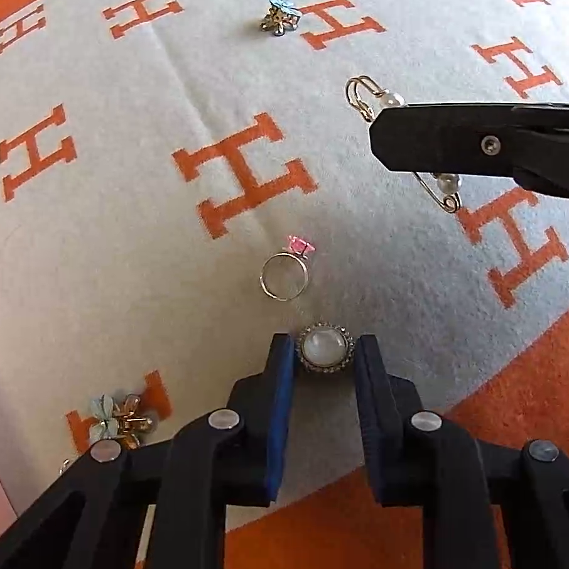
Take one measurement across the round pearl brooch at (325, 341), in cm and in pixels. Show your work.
Actual size ≈ 1.6 cm
Edge pixels: (325, 324), (325, 372)
Apparent size = 372 - 324 = 48 px
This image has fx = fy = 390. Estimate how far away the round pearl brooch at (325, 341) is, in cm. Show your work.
Distance = focal length × actual size / apparent size = 390 × 1.6 / 48 = 13.0 cm
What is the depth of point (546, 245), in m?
0.149
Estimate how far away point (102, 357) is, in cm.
12.3
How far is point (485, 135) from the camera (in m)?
0.083
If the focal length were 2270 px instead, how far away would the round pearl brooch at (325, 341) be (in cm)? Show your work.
Distance = focal length × actual size / apparent size = 2270 × 1.6 / 48 = 75.7 cm
